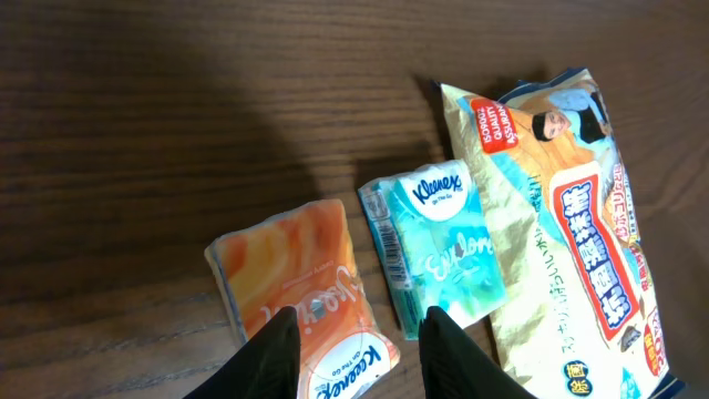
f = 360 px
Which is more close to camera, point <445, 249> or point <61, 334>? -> Point <61, 334>.
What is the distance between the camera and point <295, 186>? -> 6.3 in.
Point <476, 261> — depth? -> 6.5 in.
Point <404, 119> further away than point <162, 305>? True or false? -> True.
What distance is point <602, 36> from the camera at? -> 12.1 in.
